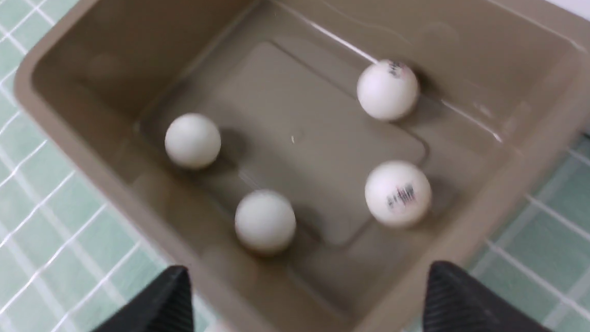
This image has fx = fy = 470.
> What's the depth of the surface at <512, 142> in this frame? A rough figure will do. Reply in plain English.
Measured from the camera, the surface at <512, 142> is 0.30 m away.
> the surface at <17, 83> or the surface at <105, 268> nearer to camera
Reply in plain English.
Of the surface at <17, 83> and the surface at <105, 268>, the lower depth value goes to the surface at <17, 83>.
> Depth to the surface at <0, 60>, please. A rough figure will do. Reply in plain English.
The distance between the lens and the surface at <0, 60> is 0.48 m.
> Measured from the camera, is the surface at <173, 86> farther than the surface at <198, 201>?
yes
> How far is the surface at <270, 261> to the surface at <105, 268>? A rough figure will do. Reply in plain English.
A string stretched from the surface at <270, 261> to the surface at <105, 268> would measure 0.14 m.
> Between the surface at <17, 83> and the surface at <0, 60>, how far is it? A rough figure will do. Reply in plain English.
The straight-line distance between the surface at <0, 60> and the surface at <17, 83> is 0.21 m.
